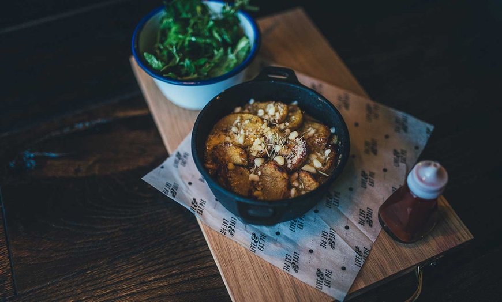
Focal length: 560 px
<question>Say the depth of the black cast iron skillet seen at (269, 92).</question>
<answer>around 552 millimetres</answer>
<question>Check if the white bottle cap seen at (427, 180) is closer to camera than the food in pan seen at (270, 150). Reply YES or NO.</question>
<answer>YES</answer>
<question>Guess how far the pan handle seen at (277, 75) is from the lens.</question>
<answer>around 558 millimetres</answer>
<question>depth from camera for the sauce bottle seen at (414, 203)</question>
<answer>around 482 millimetres</answer>
